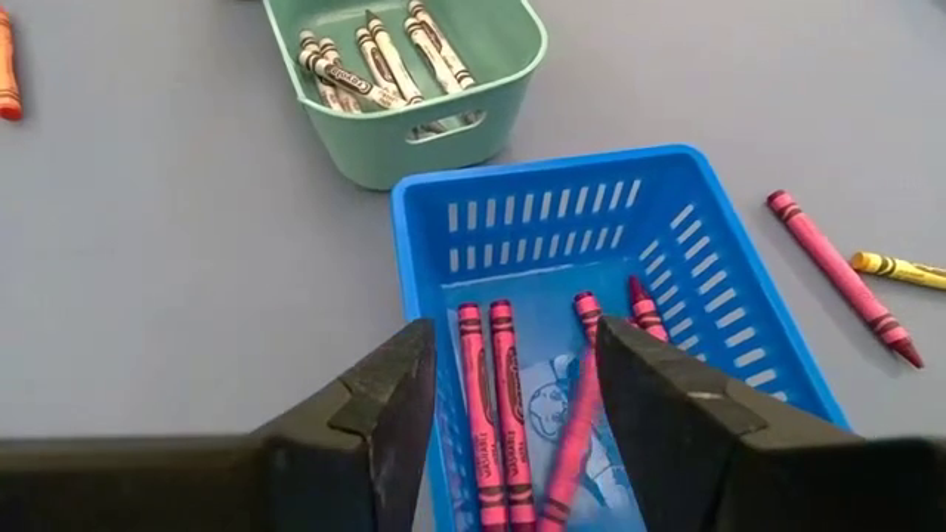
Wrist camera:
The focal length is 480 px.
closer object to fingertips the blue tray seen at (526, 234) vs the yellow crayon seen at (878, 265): blue tray
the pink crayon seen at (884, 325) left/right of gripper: right
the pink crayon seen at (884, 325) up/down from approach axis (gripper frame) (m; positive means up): -0.04
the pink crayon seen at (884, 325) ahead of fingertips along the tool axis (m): 0.08
